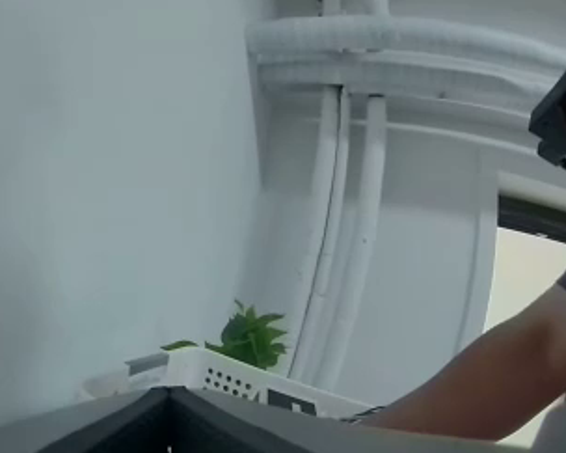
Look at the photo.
Input: Which has more distance from the camera: the surface at <77, 75> or the surface at <417, 345>?
Output: The surface at <417, 345>.
Input: Need to know the nearer one: the surface at <363, 340> or the surface at <293, 25>.
Output: The surface at <293, 25>.
Input: Taking depth into account, what's the distance between the surface at <417, 345> and the surface at <267, 299>? Roughly is fine.
Output: Approximately 74 cm.
Input: Which has more distance from the camera: the surface at <321, 295> or the surface at <267, 299>?
Output: The surface at <267, 299>.
